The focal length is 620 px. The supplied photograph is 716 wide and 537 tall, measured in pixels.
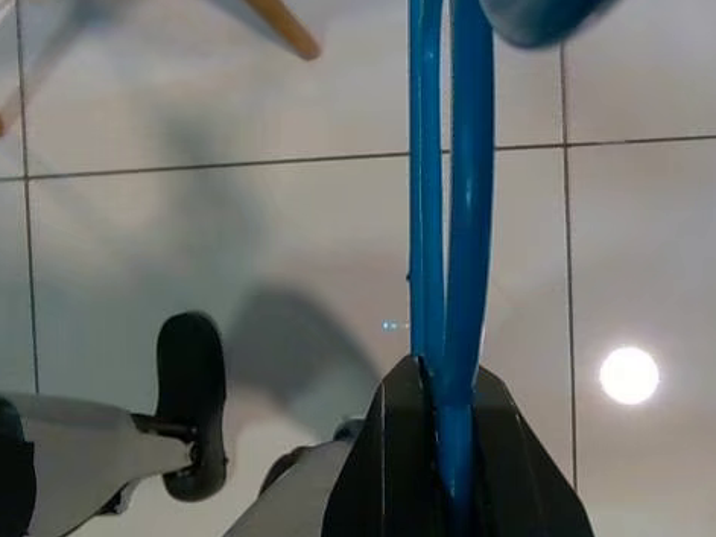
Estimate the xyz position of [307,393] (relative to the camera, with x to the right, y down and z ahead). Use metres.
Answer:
(-0.050, 0.126, 0.618)

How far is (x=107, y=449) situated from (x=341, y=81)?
400mm

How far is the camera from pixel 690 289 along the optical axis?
1.810ft

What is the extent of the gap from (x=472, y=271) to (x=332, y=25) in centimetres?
60.7

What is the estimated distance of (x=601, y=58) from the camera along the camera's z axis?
0.574 metres

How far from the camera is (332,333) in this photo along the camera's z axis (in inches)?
24.36

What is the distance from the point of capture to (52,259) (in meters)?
0.682

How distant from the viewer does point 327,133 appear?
0.624m

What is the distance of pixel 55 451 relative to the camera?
0.395 m

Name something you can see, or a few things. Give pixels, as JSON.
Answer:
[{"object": "hanger", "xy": [447, 174]}]

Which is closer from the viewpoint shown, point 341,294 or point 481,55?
point 481,55

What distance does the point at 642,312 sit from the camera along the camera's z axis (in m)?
0.560

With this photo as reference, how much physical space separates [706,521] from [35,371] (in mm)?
703

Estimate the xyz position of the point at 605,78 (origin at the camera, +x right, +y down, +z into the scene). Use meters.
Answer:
(0.234, -0.179, 0.572)

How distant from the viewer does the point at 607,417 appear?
22.11 inches

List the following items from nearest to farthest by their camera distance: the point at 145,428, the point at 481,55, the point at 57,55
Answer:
the point at 481,55 < the point at 145,428 < the point at 57,55

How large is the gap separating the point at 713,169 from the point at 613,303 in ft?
0.500

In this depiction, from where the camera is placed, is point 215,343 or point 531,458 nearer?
point 531,458
